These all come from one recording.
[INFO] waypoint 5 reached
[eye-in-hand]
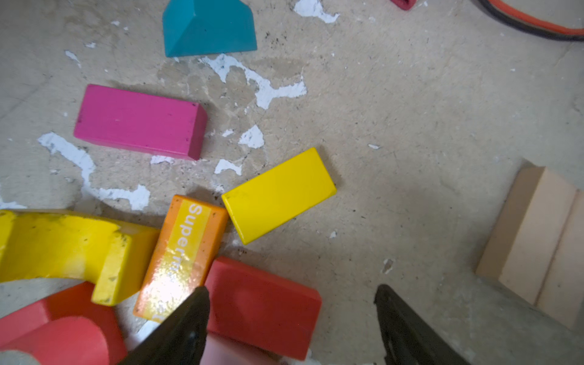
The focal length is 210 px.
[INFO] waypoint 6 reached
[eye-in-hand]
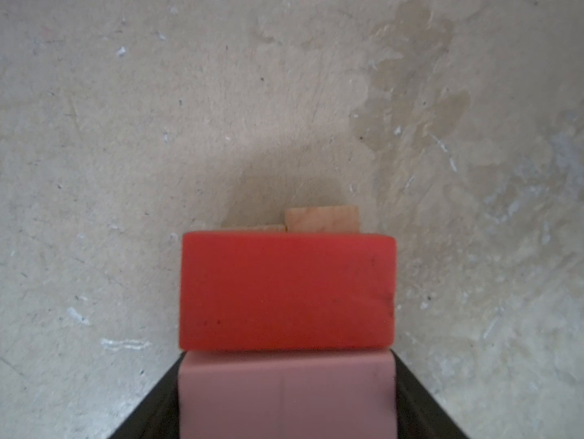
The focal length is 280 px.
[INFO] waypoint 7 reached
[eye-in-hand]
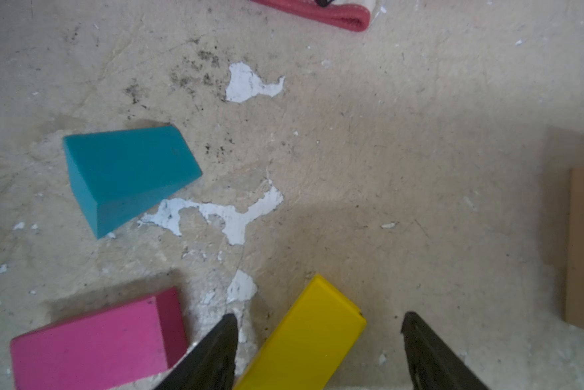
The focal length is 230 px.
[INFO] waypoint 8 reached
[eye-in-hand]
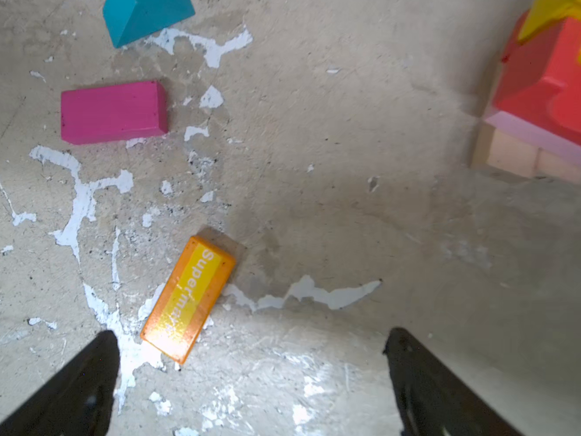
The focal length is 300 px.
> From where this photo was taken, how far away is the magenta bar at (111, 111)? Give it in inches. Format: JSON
{"result_in": 7.0}
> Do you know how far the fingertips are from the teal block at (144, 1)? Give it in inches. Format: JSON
{"result_in": 7.0}
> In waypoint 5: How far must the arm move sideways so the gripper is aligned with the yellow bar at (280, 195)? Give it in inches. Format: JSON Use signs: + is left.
{"left_in": 0.2}
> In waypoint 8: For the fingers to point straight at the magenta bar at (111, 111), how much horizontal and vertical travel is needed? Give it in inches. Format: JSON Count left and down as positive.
{"left_in": 3.2, "down_in": -1.6}
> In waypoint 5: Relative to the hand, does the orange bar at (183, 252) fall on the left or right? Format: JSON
{"result": "left"}
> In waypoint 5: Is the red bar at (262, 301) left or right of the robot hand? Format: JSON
{"result": "left"}
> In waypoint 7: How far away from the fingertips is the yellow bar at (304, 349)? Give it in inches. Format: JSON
{"result_in": 0.4}
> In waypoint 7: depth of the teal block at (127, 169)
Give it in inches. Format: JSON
{"result_in": 3.7}
